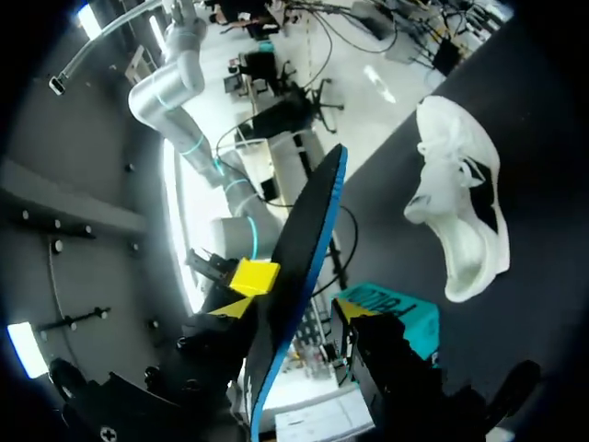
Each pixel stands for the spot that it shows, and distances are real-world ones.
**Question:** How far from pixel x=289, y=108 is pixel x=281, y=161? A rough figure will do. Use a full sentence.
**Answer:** The vector from pixel x=281, y=161 to pixel x=289, y=108 has a length of 1.7 meters.

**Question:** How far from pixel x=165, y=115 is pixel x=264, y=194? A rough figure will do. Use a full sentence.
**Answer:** The vector from pixel x=264, y=194 to pixel x=165, y=115 has a length of 2.6 meters.

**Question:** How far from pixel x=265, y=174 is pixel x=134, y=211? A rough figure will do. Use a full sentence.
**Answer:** The vector from pixel x=134, y=211 to pixel x=265, y=174 has a length of 2.4 meters.

